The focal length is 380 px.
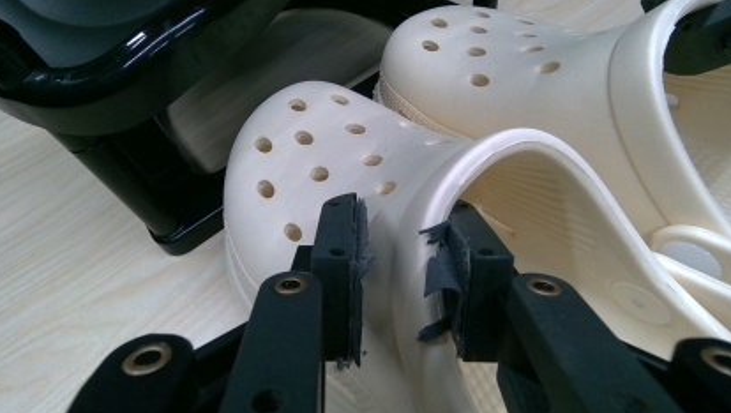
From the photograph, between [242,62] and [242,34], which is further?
[242,62]

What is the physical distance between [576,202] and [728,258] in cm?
4.1

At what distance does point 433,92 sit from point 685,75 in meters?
0.088

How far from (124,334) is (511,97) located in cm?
20.4

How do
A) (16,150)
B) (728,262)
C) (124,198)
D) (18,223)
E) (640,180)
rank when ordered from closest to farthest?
(728,262)
(640,180)
(124,198)
(18,223)
(16,150)

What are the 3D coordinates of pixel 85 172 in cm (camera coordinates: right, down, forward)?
(-19.1, -2.4, 25.8)

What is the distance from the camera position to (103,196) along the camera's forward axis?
24.2 cm

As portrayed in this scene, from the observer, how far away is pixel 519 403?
0.212 feet

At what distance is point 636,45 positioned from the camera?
111mm

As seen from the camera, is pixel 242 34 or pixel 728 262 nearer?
pixel 728 262

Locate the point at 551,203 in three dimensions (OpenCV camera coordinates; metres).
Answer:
(0.049, -0.001, 0.100)

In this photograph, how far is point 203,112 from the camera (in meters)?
0.277

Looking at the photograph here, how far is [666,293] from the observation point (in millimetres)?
93

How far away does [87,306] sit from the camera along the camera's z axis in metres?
0.196

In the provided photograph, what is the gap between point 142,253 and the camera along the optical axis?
21.1 cm

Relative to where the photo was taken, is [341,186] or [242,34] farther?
[242,34]

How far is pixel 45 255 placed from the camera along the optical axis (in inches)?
8.65

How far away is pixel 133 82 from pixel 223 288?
0.346ft

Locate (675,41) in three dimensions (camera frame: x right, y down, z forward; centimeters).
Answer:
(10.2, -5.4, 12.6)

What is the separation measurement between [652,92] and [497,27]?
9.0cm

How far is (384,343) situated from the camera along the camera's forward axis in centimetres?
8.8

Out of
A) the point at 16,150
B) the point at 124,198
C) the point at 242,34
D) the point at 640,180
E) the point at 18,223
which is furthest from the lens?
the point at 16,150

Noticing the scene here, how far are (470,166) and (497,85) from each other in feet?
0.252
